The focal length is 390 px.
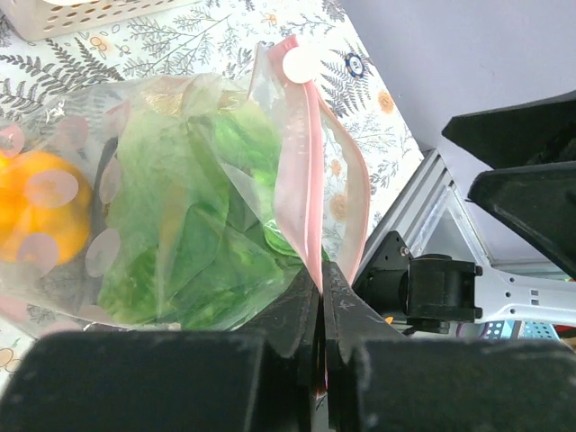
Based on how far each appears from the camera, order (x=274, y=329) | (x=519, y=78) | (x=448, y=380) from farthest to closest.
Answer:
(x=519, y=78)
(x=274, y=329)
(x=448, y=380)

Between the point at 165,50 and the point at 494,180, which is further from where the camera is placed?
the point at 165,50

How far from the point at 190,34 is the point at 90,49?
104 millimetres

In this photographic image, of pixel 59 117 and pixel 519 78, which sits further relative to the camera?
pixel 519 78

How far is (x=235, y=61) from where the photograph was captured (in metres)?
0.45

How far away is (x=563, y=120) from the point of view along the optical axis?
0.20 meters

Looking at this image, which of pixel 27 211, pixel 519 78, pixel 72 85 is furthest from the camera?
pixel 519 78

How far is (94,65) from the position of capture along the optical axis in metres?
0.36

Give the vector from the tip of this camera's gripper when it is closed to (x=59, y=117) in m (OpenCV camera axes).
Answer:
(-0.191, -0.098, 0.173)

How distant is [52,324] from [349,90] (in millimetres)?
460

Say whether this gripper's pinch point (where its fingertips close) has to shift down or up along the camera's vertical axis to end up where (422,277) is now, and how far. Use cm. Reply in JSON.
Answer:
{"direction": "down", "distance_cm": 4.9}

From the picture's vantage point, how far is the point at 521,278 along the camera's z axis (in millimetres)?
401

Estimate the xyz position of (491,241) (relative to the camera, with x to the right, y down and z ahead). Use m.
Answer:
(0.412, 0.052, 0.742)

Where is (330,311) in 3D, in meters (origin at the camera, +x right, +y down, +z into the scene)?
(0.011, 0.023, 0.093)

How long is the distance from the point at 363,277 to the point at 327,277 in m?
0.41

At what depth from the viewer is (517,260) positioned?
0.73 meters

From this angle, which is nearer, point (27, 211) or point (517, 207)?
point (517, 207)

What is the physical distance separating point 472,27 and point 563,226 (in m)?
0.51

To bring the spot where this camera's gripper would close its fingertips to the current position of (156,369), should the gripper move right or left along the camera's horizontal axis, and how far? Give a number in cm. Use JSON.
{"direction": "left", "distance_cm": 2.4}

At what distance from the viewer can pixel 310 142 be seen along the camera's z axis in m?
0.13

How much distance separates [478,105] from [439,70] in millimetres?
85

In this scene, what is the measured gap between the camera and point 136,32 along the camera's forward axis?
38.8 cm

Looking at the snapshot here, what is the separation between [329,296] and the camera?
10.4 cm

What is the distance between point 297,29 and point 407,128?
24.9 centimetres

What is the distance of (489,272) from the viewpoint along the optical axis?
16.01 inches

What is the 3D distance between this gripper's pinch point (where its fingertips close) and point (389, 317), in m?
0.37

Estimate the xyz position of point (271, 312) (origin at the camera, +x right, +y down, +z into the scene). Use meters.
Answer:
(-0.004, 0.023, 0.093)
